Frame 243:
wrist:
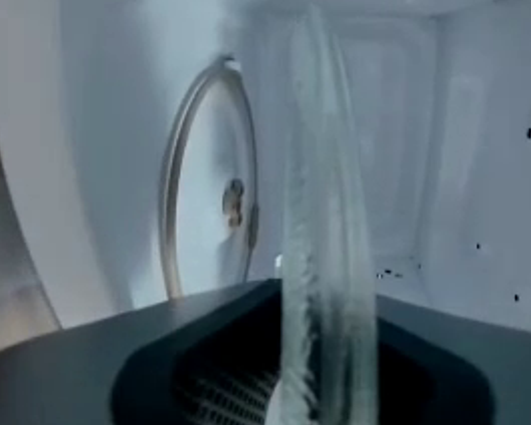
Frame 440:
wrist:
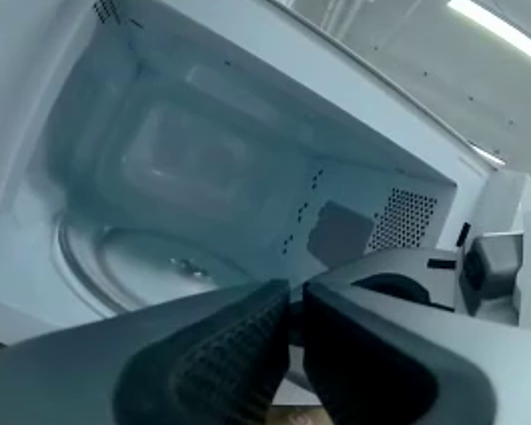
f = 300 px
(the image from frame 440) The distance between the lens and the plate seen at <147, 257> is 30.1 cm.
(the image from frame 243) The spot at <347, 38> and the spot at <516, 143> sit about 18.8 cm from each other.
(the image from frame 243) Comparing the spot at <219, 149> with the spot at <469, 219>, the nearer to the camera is the spot at <219, 149>.
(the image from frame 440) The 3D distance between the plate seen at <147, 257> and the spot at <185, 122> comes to 19.1 cm.
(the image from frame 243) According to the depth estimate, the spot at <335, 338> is 8.4 cm from the camera.
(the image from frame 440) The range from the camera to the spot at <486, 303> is 12.0 cm.
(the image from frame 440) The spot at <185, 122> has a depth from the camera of 39.5 cm.
